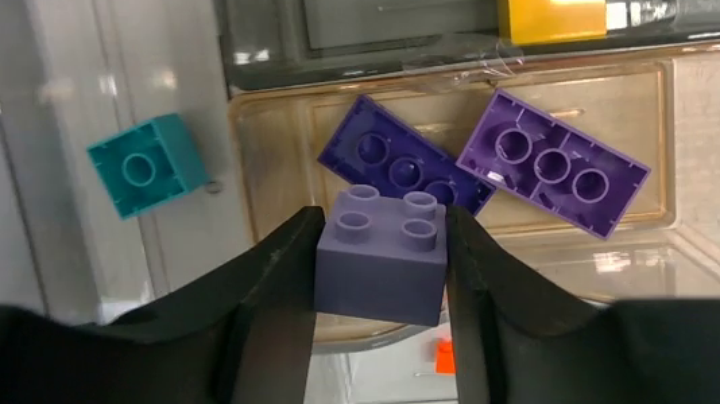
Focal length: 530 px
After turning the printed photo 180 degrees, which side of the lego located at (148,164) is the yellow brick located at (558,10) on, left or right?

left

Which would survive longer if the image were gradually cropped from the right: the lego located at (148,164) or the purple brick located at (521,148)?

the lego

To slide the purple brick located at (521,148) to the nearest side edge of the photo, which way should it move, left or right?

right

Trimming the picture strip by strip from its bottom, does the yellow brick located at (558,10) survive longer than the purple brick located at (521,148)?

yes

